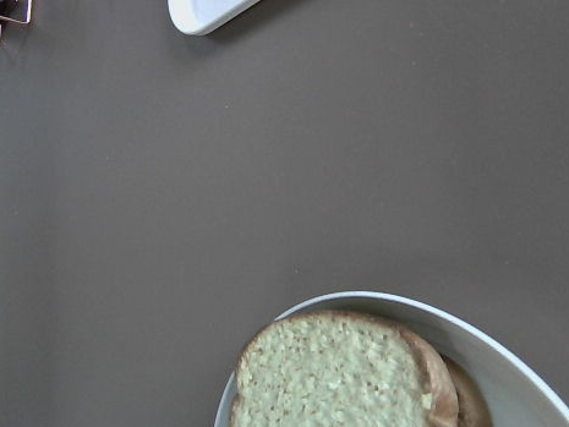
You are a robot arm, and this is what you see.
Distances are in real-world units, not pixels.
- What's the straight distance from pixel (4, 168) over to pixel (482, 225)? Roughly is fine.
- Roughly 538mm in a straight line.
- Is the distance from the camera to pixel (59, 23) greater than the distance to pixel (480, 416)? Return a boolean.
- true
- From where this photo was taken, how far away is pixel (458, 283)? Roughly is fine.
- 239mm, roughly.
- Give the depth of pixel (482, 225) relative to the camera. Roughly is fine.
- Pixel (482, 225) sits about 234mm away.
